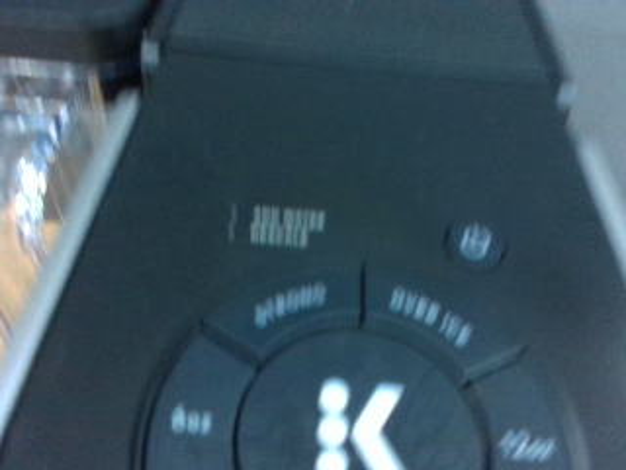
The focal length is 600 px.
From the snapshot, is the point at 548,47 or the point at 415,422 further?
the point at 548,47

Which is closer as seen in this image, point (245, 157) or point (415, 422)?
point (415, 422)

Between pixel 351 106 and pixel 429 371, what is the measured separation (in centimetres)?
7.5

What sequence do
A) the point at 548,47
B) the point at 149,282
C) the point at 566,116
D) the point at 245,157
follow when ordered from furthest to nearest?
the point at 548,47 → the point at 566,116 → the point at 245,157 → the point at 149,282

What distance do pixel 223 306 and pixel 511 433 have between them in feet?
0.173

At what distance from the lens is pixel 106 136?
0.451 feet

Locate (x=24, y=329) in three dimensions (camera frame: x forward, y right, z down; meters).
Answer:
(0.103, -0.051, 0.016)

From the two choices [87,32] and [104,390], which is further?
[87,32]

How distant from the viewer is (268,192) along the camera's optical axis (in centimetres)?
12.8

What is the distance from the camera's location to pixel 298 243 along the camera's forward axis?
0.392 ft

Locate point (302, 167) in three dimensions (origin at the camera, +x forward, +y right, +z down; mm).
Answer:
(134, -5, -15)

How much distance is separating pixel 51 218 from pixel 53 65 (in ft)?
0.149

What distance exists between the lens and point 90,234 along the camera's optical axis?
0.387 feet

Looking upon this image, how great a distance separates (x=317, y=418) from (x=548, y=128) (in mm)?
99

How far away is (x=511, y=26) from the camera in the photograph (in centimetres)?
18.6

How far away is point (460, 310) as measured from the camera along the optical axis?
4.35 inches

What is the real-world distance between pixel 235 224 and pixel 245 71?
0.181 ft

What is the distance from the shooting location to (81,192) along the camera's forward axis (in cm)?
12.5

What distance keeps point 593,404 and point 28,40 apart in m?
0.170

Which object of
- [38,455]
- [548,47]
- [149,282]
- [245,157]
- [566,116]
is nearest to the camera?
[38,455]

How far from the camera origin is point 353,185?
13.2 centimetres

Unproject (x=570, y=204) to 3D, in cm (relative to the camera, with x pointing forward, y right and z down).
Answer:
(13.4, 5.5, -0.7)

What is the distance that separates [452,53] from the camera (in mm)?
173
